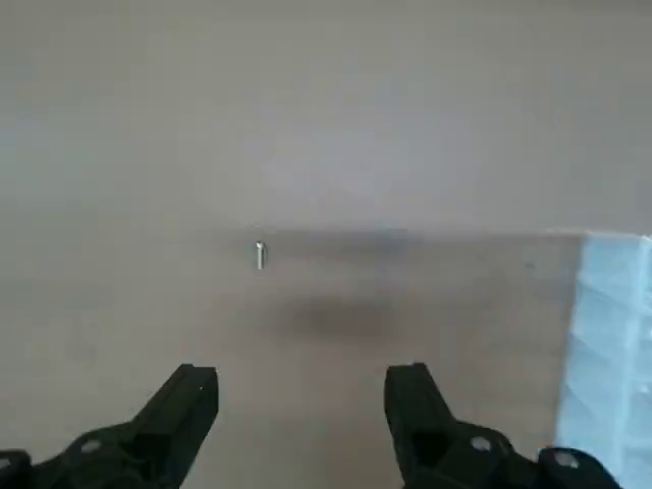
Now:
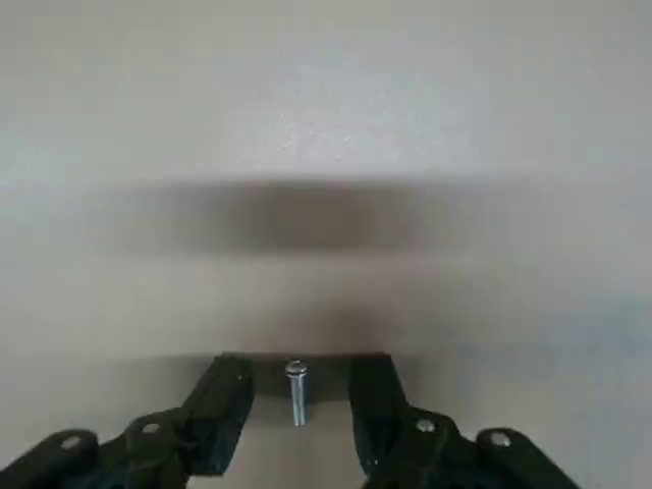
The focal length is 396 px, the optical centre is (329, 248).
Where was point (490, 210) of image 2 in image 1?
[335, 189]
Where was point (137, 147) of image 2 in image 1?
[205, 154]
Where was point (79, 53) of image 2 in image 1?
[189, 119]
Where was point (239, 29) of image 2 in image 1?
[247, 115]
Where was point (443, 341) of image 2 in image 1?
[315, 239]
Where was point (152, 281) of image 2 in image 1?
[205, 206]
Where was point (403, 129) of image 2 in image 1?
[304, 156]
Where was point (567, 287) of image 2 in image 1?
[364, 222]
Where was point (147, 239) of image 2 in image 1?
[205, 189]
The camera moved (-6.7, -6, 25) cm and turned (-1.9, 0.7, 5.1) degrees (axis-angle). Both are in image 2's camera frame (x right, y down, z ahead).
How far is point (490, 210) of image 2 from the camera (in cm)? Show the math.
Match in image 1: (335, 189)
Lens distortion: small
Without the rotation = (335, 189) rotated by (1.9, -0.7, -5.1) degrees = (324, 175)
Disparity in x = 324 − 490 = -166 px
Pixels from centre = 324 − 329 = -5 px
Depth = (focal length × move right − pixels from centre × move ahead) / disparity = (396 × (-6.7) − (-5) × 25) / (-166) = (-2653.2 − (-125)) / (-166) = -2528.2 / (-166) = 15.2 cm
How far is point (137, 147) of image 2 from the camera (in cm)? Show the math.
Match in image 1: (205, 154)
Lens distortion: small
Without the rotation = (205, 154) rotated by (1.9, -0.7, -5.1) degrees = (190, 151)
Disparity in x = 190 − 137 = 53 px
Pixels from centre = 190 − 329 = -139 px
Depth = (focal length × move right − pixels from centre × move ahead) / disparity = (396 × (-6.7) − (-139) × 25) / 53 = (-2653.2 − (-3475)) / 53 = 821.8 / 53 = 15.5 cm
